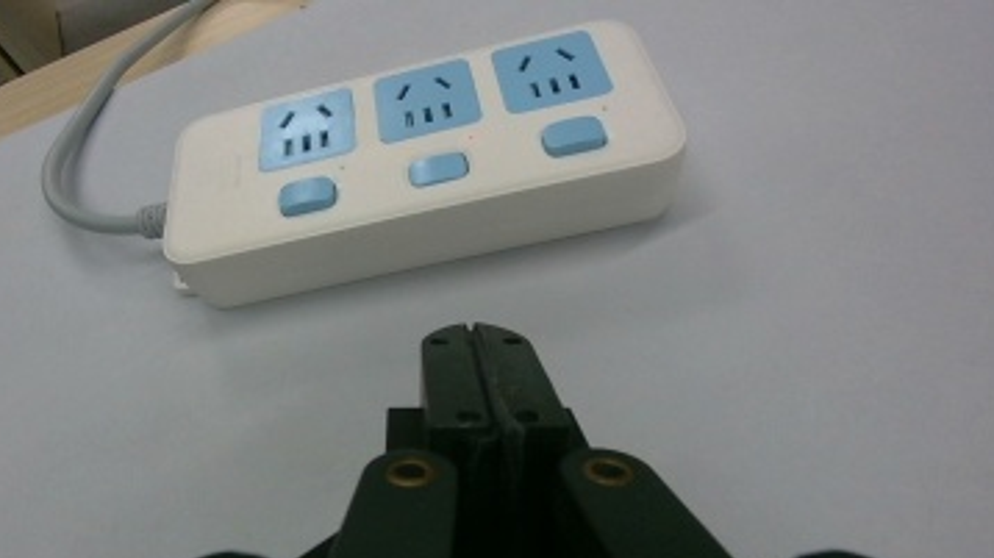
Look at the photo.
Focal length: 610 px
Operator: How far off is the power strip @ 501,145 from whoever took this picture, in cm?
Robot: 19 centimeters
